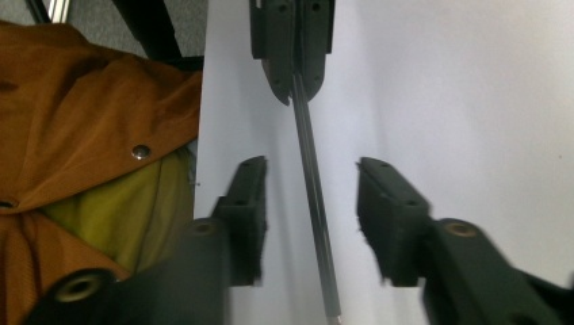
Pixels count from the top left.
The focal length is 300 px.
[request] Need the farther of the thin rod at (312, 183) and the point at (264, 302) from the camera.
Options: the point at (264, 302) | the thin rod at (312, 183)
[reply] the point at (264, 302)
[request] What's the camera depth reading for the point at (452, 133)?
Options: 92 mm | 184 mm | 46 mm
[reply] 184 mm
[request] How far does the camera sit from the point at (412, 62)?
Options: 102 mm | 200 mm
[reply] 200 mm
